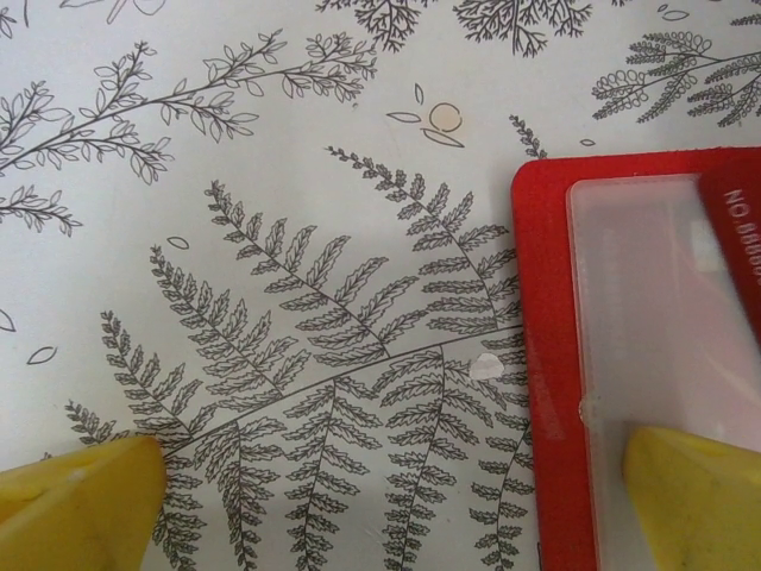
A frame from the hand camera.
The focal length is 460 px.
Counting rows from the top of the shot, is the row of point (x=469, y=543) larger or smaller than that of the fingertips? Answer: larger
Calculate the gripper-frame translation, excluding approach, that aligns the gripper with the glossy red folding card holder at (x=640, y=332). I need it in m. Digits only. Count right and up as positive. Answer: [0.053, 0.020]
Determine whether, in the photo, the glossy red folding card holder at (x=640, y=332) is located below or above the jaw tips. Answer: above
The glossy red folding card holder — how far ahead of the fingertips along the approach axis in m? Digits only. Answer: 0.015
